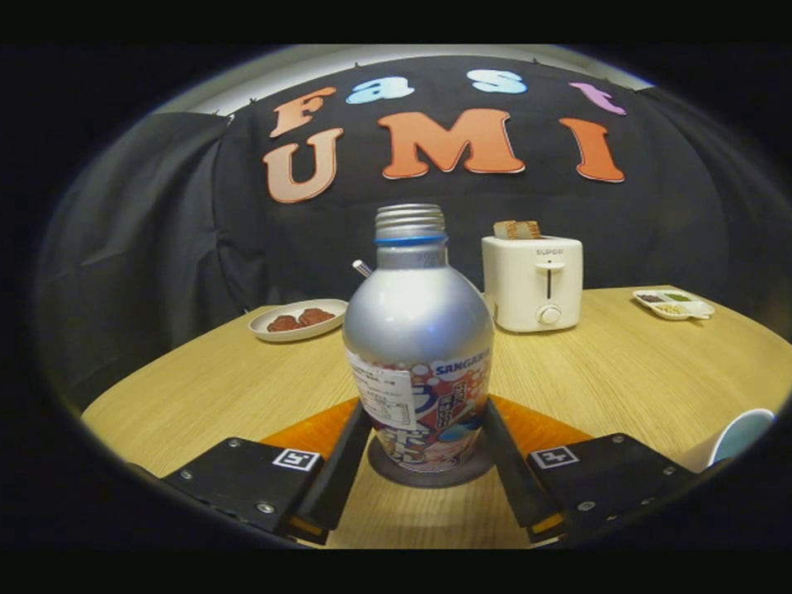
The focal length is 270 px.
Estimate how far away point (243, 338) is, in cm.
50.2
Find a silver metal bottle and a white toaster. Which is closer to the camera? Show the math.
Silver metal bottle: at (420, 331), depth ≈ 9.6 cm
White toaster: at (533, 266), depth ≈ 36.8 cm
Depths: 9.6 < 36.8
Closer: silver metal bottle
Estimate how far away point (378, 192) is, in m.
0.74
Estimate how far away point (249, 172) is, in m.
0.82
